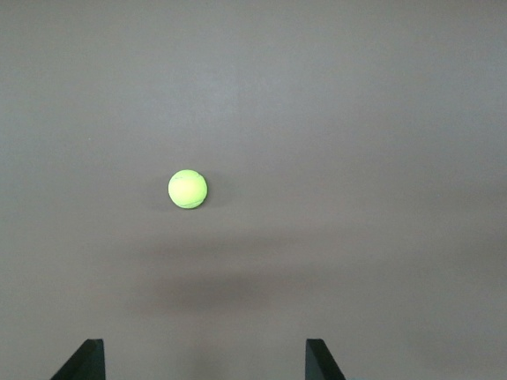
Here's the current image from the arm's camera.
Please give the horizontal and the vertical move that line up the jaws with the yellow-green tennis ball at (x=186, y=187).
left by 0.059 m, up by 0.073 m
Would the yellow-green tennis ball at (x=186, y=187) remain out ahead of the end effector after it moves 0.9 m forward?
no
